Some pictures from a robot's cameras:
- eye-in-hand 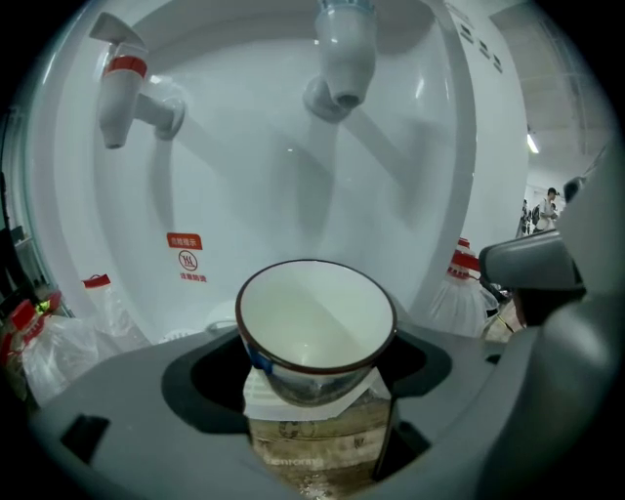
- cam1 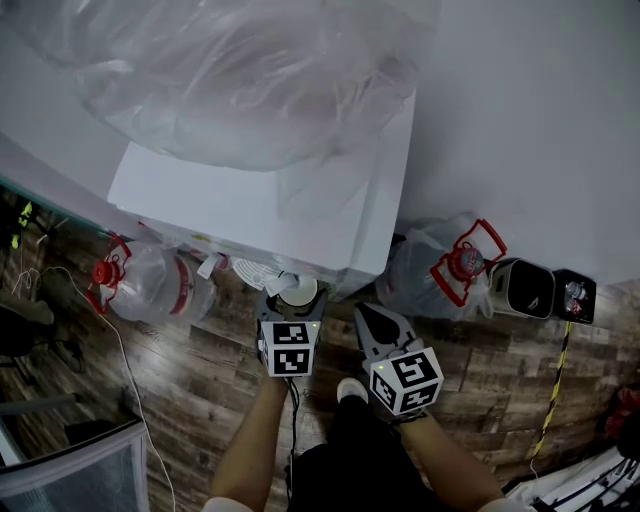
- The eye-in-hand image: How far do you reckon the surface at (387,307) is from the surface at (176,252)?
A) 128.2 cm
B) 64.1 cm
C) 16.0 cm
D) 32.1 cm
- C
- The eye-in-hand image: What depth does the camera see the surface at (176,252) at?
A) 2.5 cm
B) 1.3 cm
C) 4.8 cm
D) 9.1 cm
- D
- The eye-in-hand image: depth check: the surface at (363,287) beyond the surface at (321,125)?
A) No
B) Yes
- B
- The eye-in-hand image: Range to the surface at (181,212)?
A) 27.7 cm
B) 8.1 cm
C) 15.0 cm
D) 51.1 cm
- B
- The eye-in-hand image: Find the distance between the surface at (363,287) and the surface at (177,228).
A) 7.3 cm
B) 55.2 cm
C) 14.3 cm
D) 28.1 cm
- C
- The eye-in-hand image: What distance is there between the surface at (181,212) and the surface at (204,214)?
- 2.0 cm.
